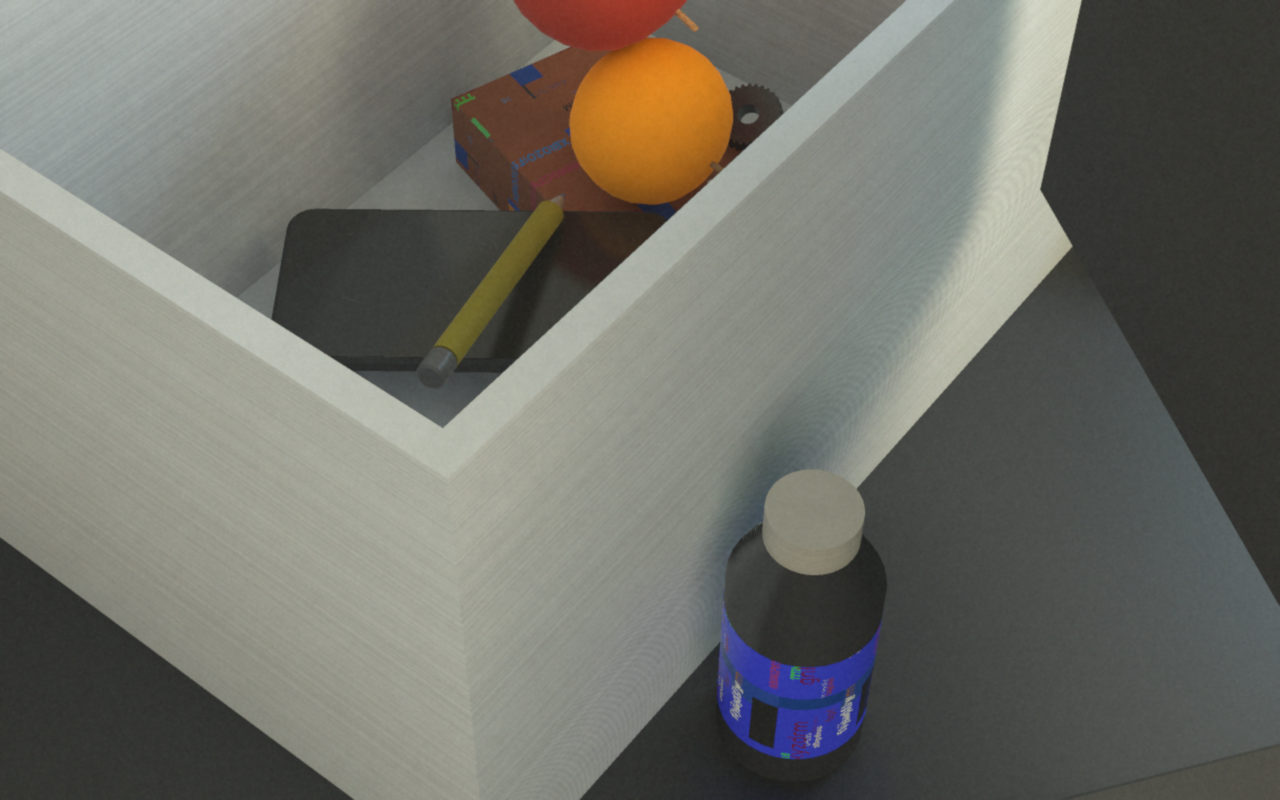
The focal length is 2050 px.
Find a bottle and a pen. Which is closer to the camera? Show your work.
Bottle: at (800, 630), depth ≈ 62.4 cm
Pen: at (490, 294), depth ≈ 73.9 cm
Compare the depths: 62.4 < 73.9
Closer: bottle
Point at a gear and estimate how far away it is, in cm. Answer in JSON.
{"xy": [752, 104], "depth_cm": 82.5}
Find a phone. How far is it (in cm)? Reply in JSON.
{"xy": [429, 272], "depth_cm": 78.1}
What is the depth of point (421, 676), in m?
0.579
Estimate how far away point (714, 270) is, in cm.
56.2
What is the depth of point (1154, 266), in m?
0.625
